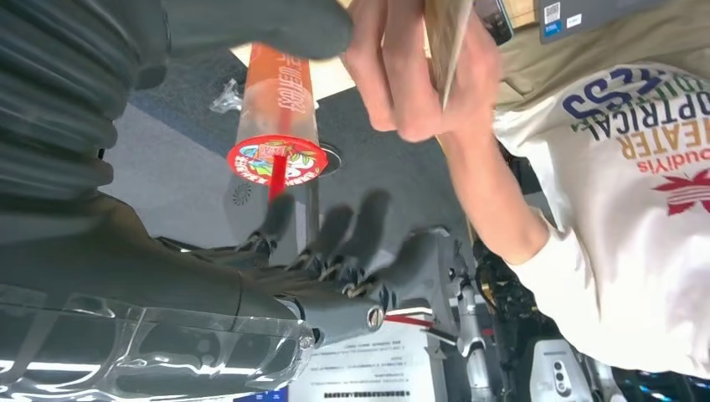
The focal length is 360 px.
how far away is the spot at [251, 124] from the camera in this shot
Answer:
32.5 centimeters
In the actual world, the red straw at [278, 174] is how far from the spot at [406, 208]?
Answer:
278.2 centimeters
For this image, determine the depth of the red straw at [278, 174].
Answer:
33.4 centimeters
